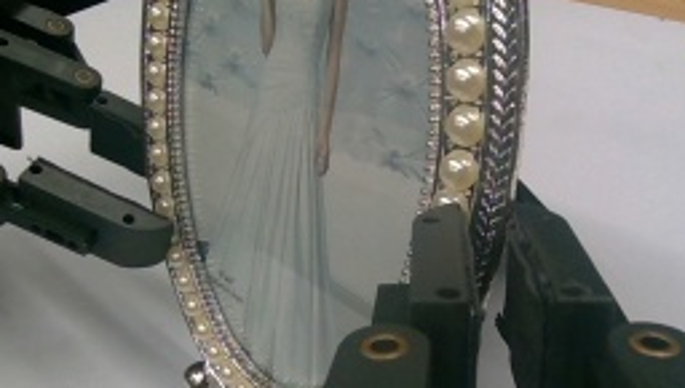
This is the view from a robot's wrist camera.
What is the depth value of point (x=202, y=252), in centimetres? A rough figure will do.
19 cm

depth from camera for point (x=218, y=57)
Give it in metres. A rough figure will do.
0.18 m

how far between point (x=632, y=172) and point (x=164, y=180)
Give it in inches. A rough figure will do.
7 in

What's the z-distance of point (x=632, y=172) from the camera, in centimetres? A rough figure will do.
24 cm

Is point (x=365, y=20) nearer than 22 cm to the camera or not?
Yes

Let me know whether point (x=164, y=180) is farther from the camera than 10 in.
No

